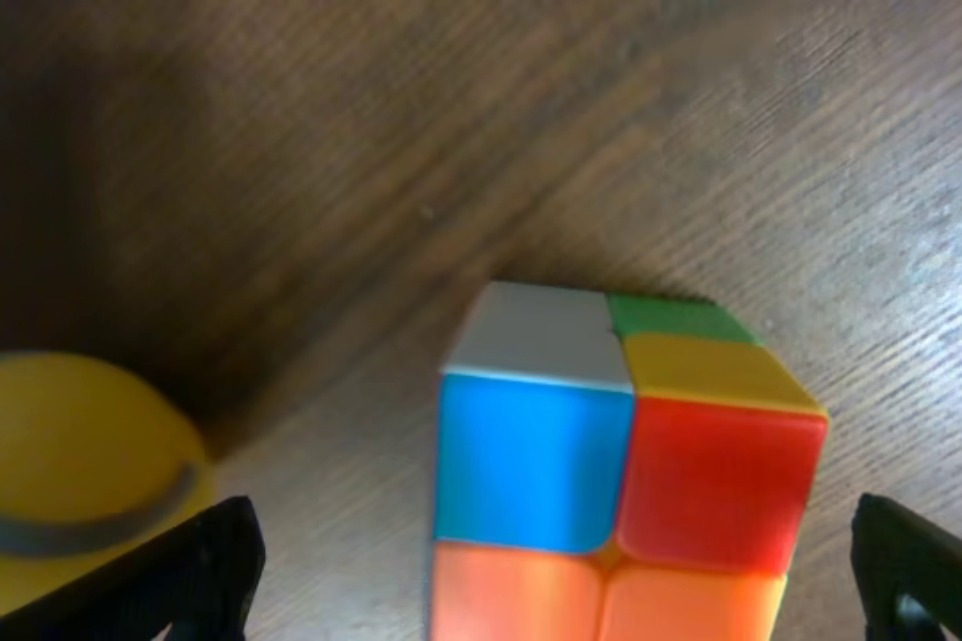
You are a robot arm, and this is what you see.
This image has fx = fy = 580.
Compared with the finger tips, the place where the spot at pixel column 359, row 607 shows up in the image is lower.
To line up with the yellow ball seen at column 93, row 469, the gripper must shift left.
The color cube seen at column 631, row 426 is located 3.2 cm from the end effector's fingertips.
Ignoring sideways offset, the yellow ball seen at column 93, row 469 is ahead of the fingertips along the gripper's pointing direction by 0.6 cm.
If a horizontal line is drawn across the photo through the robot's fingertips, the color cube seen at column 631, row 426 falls above it.
